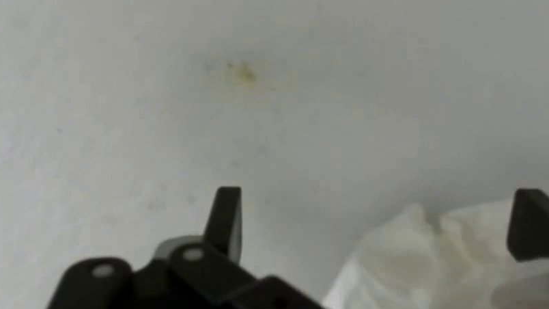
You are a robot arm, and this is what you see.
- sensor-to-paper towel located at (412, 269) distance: 18.0 cm
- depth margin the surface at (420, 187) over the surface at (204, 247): 6.2 cm
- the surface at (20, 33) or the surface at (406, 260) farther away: The surface at (406, 260)
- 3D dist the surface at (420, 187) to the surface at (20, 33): 14.2 cm
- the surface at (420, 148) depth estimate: 17.5 cm
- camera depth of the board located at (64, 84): 16.1 cm
